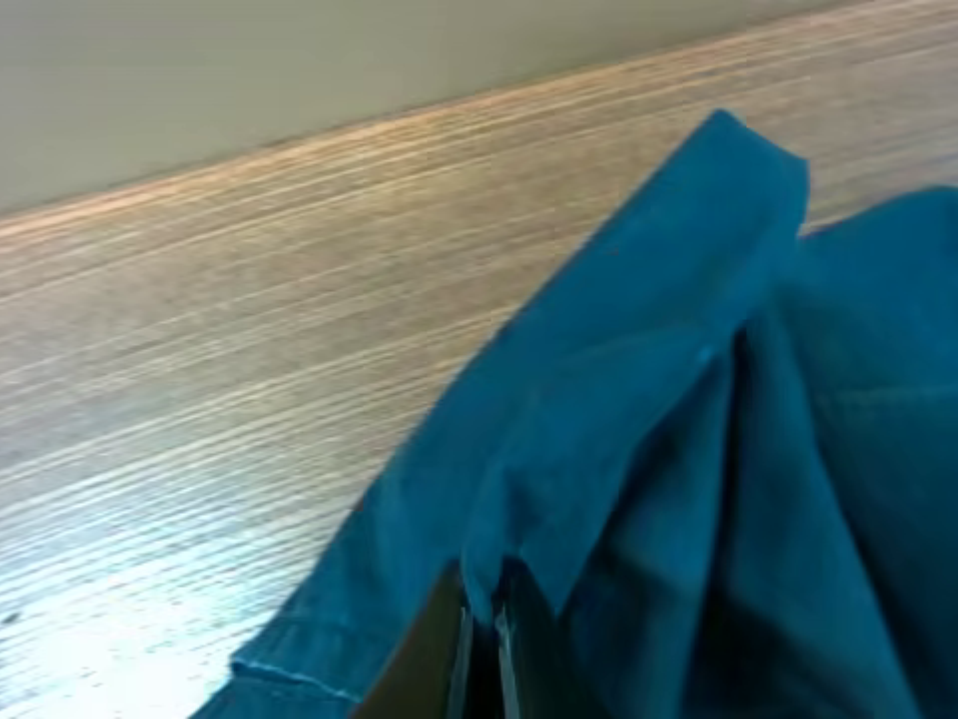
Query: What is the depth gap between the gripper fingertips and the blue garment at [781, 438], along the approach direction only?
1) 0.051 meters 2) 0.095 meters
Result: 2
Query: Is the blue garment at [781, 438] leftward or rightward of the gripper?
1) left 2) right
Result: 2
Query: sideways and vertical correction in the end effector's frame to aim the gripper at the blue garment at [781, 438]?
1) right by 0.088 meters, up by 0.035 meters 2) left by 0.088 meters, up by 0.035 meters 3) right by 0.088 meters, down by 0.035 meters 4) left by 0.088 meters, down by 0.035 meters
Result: 3
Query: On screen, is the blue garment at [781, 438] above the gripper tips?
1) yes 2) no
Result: 1
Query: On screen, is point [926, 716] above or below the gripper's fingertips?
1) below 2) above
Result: 1
